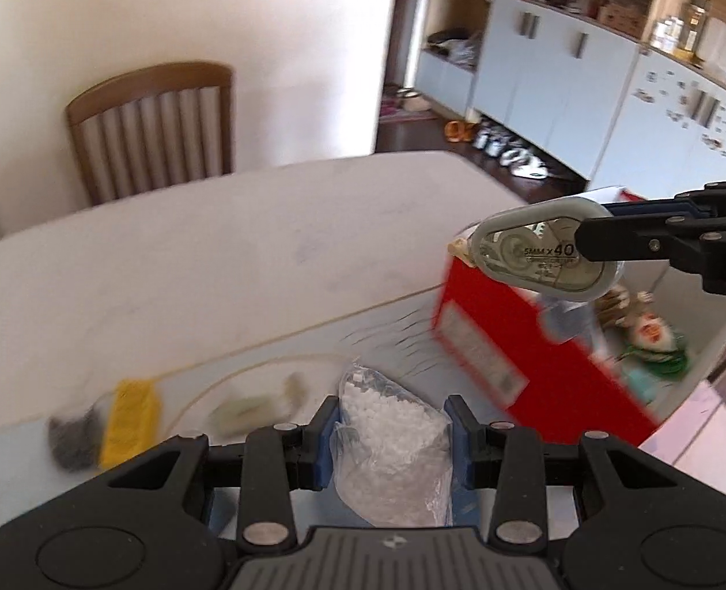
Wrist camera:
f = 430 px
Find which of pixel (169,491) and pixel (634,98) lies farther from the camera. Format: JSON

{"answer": "pixel (634,98)"}

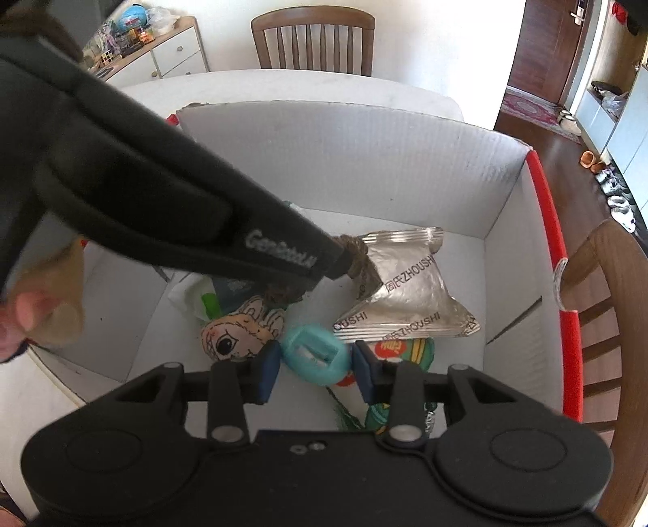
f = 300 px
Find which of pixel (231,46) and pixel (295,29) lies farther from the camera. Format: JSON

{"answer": "pixel (231,46)"}

